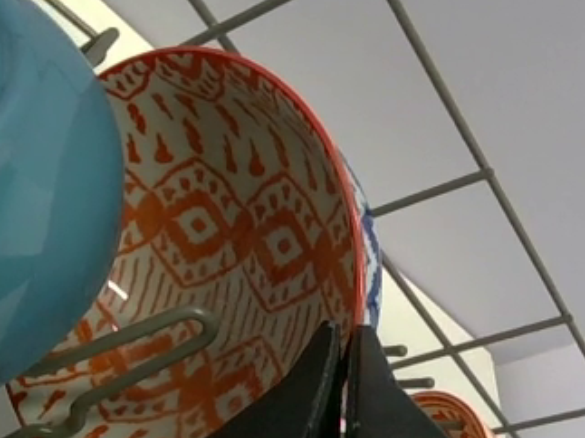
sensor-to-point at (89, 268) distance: 14 cm
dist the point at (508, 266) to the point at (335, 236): 49 cm
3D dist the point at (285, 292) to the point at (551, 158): 37 cm
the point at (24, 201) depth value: 13 cm
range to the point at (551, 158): 50 cm
